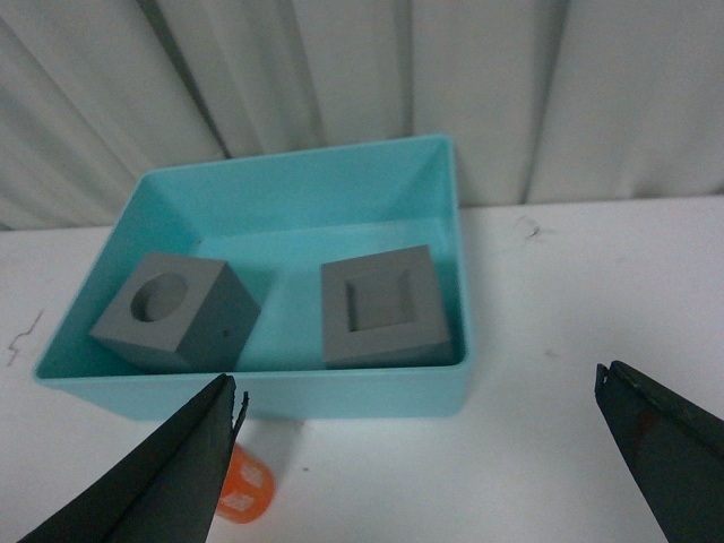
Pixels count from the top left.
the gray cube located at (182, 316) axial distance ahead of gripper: 221 mm
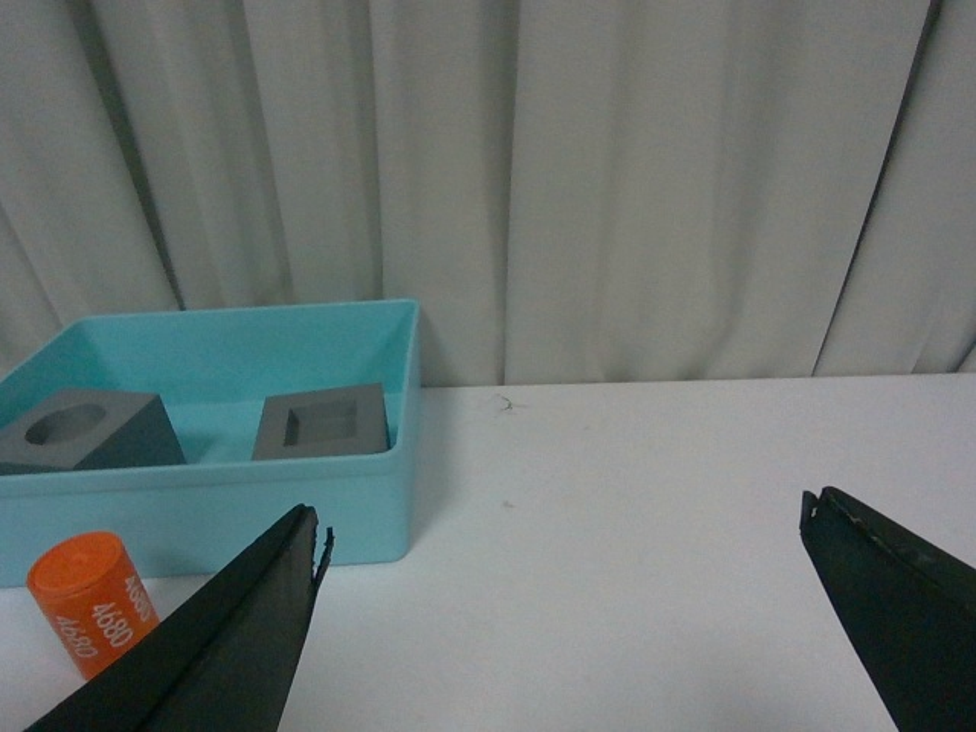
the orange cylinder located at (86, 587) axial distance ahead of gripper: 140 mm
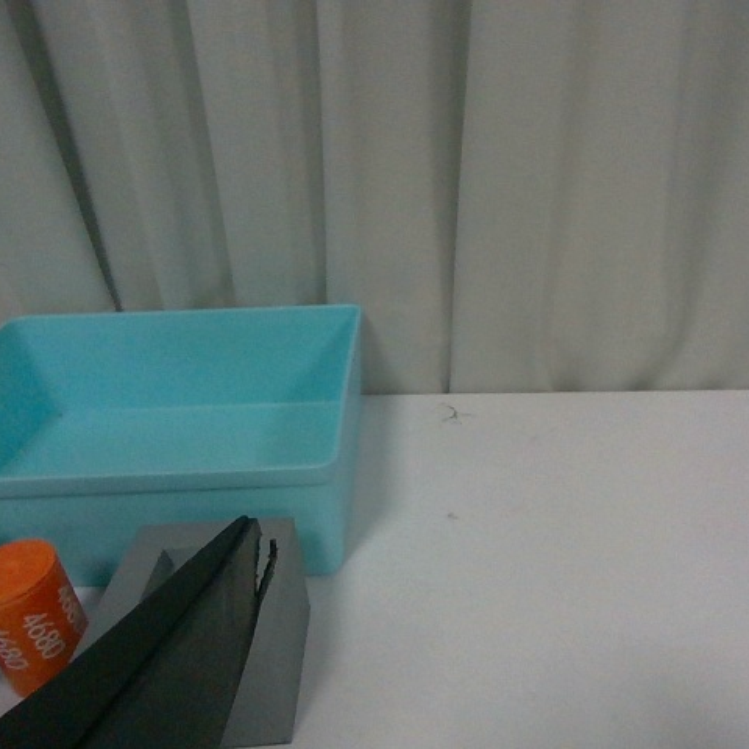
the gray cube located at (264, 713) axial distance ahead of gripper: 106 mm
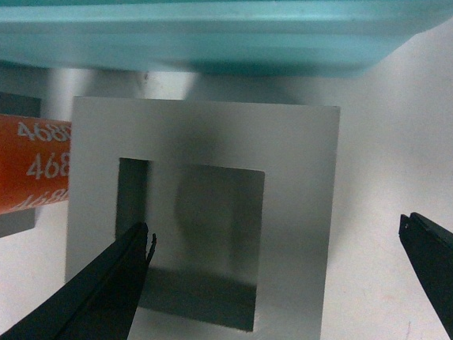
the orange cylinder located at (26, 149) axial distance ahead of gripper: 43 mm
